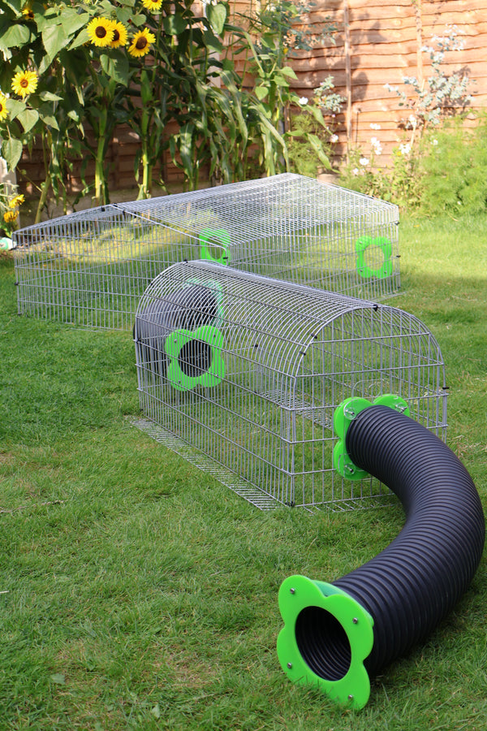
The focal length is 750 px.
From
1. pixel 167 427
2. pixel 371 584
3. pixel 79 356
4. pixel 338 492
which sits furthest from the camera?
pixel 79 356

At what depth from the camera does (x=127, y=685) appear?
1.87m

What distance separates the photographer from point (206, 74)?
731cm

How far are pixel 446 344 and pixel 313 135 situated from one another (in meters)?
4.97

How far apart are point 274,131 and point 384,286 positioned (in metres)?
2.31

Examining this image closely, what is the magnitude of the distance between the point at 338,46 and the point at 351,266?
16.3 ft

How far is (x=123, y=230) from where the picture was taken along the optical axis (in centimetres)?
497

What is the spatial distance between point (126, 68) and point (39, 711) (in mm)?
5440

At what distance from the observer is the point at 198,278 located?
3.64 metres

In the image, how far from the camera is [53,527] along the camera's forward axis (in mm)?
2658

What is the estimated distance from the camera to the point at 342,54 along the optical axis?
9.40 metres

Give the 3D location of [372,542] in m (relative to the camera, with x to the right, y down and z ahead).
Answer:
(0.44, 0.60, 2.54)

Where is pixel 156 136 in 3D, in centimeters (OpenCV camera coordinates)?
(-83, -219, 711)

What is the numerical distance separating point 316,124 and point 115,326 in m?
5.42

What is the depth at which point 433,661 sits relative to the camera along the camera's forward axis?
194cm

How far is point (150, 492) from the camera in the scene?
290 centimetres

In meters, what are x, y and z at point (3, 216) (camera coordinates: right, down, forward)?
(-2.01, -1.25, 6.23)

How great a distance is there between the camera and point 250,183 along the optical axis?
607cm

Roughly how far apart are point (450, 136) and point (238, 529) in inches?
260

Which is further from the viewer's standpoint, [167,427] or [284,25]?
[284,25]

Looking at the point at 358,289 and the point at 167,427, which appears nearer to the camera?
the point at 167,427

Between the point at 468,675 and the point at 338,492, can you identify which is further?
the point at 338,492

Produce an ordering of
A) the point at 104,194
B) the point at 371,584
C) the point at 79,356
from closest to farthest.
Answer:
the point at 371,584
the point at 79,356
the point at 104,194
